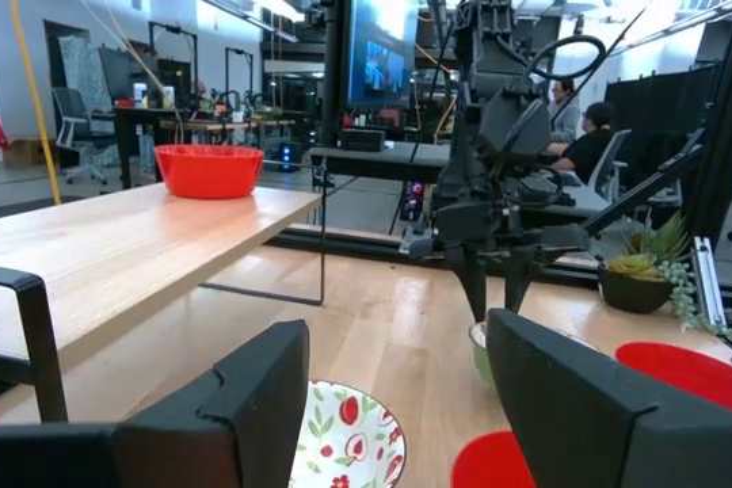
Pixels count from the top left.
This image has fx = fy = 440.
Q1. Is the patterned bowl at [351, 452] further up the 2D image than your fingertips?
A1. no

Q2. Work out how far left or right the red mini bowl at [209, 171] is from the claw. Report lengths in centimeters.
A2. left: 15.7

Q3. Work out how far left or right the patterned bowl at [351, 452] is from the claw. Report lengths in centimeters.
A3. left: 1.2

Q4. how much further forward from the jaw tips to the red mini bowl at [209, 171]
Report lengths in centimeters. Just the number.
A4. 34.6

